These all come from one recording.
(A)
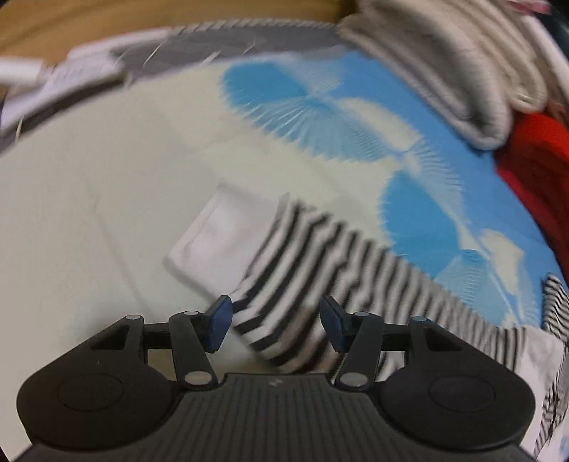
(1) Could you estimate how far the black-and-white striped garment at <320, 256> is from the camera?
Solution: 22.0 centimeters
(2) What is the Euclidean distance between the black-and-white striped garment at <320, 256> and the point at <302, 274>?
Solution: 2.4 centimeters
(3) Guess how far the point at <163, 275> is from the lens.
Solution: 18.2 centimeters
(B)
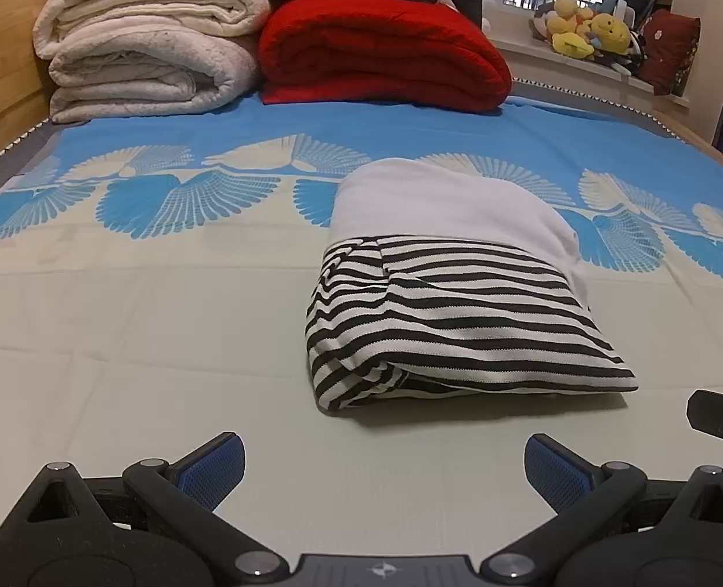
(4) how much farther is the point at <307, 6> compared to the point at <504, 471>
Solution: 52.1 centimeters
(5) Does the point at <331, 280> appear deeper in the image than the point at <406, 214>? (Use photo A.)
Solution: no
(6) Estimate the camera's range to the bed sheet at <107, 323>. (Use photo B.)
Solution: 36.2 centimeters
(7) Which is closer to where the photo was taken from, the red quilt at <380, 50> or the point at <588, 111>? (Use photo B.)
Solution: the red quilt at <380, 50>
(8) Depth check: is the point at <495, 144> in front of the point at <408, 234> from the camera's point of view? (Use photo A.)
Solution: no
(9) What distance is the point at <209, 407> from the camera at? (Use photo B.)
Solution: 30.2 centimeters
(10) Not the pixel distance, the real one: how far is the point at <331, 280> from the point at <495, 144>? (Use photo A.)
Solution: 56.3 centimeters
